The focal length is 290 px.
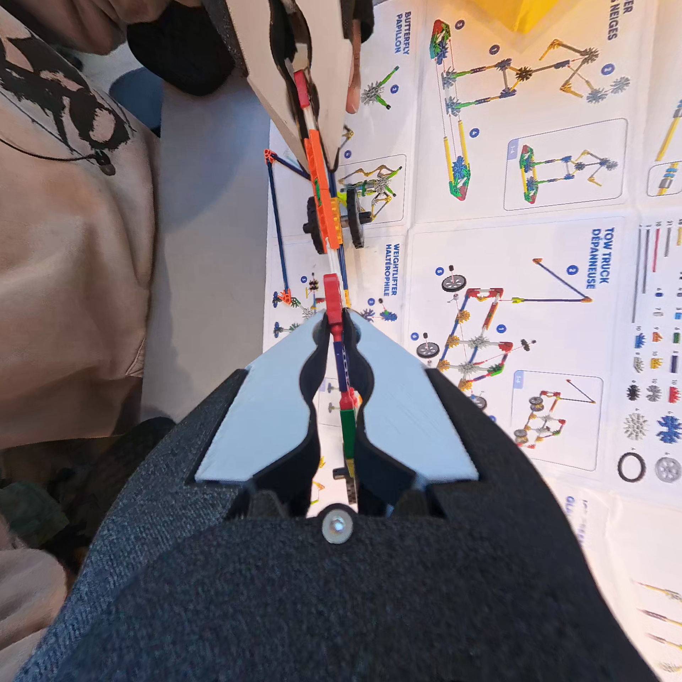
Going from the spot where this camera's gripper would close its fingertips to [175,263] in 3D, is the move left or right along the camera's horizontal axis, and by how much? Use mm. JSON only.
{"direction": "left", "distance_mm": 198}

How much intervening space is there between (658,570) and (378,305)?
0.856 feet

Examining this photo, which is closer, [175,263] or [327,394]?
[327,394]

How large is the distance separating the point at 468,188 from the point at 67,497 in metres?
2.269

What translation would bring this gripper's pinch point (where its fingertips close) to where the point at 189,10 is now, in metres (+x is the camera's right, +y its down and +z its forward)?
(-0.154, -0.322, 0.139)

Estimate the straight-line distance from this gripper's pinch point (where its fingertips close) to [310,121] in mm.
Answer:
131

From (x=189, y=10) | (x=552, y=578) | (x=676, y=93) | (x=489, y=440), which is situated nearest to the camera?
(x=552, y=578)

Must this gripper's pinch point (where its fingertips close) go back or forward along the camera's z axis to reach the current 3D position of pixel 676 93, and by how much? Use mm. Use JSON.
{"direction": "forward", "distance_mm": 23}

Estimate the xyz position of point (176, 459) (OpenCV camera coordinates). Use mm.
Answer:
(-39, 28, 67)

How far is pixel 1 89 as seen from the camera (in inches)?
9.60

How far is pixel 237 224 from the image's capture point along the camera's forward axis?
0.308m

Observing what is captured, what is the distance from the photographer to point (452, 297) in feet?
0.755

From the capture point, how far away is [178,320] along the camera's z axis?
1.131 ft

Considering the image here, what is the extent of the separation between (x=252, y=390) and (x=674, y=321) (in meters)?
0.258

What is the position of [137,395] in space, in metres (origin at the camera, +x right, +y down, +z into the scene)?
(-0.280, 0.075, 0.394)

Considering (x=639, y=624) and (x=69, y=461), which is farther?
(x=69, y=461)

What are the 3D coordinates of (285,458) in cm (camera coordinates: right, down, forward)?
(-1.3, 2.8, 6.7)

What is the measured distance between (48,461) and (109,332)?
79.90 inches

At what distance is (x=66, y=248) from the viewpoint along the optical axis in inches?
10.78

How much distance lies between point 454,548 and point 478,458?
0.024 meters

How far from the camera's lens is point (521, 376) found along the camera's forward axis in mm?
214

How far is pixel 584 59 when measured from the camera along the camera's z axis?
7.56 inches

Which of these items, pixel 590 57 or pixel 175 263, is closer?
pixel 590 57

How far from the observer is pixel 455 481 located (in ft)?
0.207

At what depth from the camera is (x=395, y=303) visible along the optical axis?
0.248 m

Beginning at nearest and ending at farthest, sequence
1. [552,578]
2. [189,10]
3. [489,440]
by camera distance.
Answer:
[552,578], [489,440], [189,10]

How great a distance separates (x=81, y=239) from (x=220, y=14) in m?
0.241
